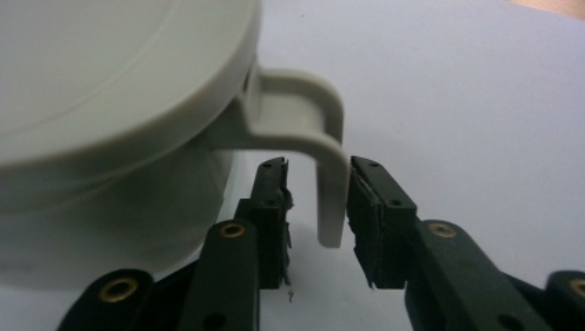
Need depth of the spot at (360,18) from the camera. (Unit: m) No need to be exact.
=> 0.26m
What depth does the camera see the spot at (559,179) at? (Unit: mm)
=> 164mm
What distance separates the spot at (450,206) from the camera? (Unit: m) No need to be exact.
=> 0.16m
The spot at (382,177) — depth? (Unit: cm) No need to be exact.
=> 9cm
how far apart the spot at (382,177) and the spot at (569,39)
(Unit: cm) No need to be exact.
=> 27cm
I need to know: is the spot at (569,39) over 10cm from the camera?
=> yes
